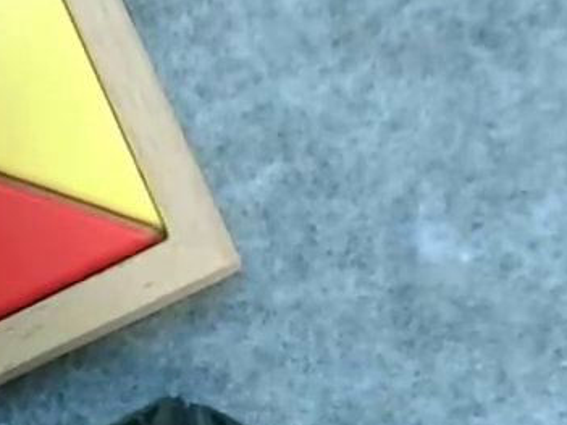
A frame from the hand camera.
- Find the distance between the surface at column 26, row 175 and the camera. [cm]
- The surface at column 26, row 175 sits about 13.7 centimeters away.
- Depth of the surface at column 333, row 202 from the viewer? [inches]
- Estimated at 5.5 inches.
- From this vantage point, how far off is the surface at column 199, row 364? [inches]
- Somewhere near 5.3 inches.
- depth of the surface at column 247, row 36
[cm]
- About 14.8 centimeters from the camera.
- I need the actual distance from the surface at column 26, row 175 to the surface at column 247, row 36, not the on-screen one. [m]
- Roughly 0.051 meters.
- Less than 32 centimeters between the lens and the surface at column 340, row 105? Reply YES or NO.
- YES
